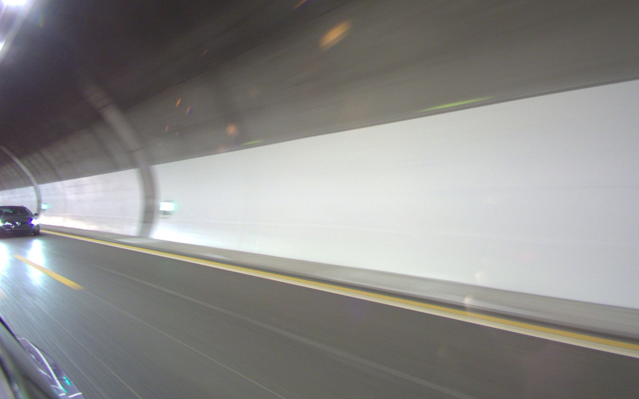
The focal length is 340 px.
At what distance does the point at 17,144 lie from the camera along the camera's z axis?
2281 centimetres

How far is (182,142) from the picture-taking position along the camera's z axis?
468 inches

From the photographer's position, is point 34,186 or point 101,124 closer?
point 101,124

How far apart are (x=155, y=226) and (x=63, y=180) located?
13.3 m

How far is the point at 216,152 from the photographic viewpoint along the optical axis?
429 inches

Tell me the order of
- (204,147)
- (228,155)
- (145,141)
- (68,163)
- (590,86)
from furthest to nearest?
(68,163) > (145,141) > (204,147) > (228,155) > (590,86)

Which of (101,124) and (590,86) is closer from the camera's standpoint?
(590,86)

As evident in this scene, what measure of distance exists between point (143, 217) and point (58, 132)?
7721mm

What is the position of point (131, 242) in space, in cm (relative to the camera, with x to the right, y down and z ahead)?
(-725, 159, 1294)

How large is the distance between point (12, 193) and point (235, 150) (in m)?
36.1

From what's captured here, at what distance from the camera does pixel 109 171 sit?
56.0 ft

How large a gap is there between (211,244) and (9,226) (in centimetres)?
1334

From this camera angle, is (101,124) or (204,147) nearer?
(204,147)

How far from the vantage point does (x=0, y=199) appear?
37.6 meters

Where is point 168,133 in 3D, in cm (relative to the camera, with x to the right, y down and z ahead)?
(-539, -231, 1200)

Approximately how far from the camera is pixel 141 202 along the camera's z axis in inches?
604

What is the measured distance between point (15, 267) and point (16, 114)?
15265 mm

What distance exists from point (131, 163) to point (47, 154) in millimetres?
10825

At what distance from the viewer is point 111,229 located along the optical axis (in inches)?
674

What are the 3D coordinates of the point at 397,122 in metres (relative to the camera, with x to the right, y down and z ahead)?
(1.54, -1.49, 6.73)

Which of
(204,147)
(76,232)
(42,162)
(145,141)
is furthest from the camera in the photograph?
(42,162)

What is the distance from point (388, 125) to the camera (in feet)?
22.6

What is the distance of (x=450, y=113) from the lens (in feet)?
20.0
